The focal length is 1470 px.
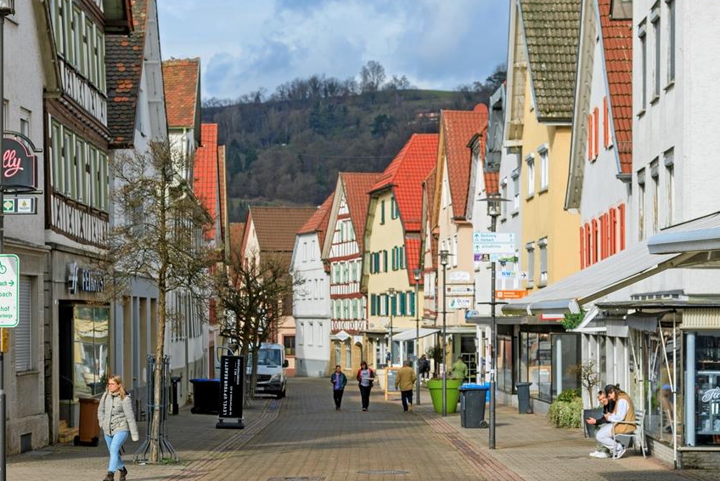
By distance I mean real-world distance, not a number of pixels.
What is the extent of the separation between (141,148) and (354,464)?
19.0m

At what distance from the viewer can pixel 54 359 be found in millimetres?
28143

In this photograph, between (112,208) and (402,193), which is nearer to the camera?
(112,208)

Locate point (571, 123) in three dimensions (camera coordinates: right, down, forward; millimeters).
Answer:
(5540, -3055, 38475)

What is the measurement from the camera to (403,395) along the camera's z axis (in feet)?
152

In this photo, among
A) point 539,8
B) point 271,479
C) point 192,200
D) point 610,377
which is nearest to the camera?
point 271,479

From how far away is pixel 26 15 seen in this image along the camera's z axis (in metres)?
26.4

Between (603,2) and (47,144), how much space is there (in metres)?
13.0

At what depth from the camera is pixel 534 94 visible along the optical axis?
40609 millimetres

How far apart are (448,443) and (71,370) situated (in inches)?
318

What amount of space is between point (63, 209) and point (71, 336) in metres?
3.10

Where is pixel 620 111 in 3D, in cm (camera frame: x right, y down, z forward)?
(536, -265, 3033)

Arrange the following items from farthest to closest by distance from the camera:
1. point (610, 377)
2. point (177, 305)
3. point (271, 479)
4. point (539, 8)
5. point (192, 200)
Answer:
point (177, 305) > point (539, 8) > point (610, 377) > point (192, 200) > point (271, 479)

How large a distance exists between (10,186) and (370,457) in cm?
1421

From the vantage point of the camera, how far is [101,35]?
3480cm

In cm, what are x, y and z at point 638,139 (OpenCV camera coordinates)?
(525, -190, 2774)

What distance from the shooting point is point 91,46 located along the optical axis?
109ft

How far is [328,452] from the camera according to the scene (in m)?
28.2

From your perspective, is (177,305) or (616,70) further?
(177,305)

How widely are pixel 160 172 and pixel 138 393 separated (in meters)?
15.6

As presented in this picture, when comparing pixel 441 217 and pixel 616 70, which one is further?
pixel 441 217

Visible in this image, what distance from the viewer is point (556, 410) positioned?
3402cm

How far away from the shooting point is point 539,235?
143 feet
